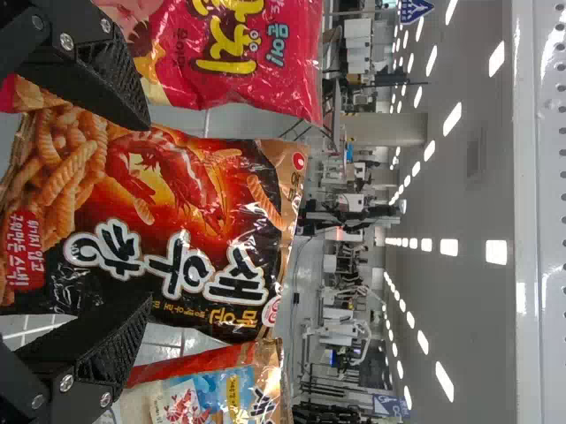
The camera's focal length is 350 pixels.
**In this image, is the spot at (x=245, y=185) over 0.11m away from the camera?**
yes

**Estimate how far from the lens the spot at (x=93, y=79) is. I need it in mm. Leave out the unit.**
116

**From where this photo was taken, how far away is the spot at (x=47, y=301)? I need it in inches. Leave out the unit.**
8.8

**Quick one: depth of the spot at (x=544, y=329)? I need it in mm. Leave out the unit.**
231

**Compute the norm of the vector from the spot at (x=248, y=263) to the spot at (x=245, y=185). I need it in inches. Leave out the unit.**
2.2

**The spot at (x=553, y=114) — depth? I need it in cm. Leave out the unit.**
24.9

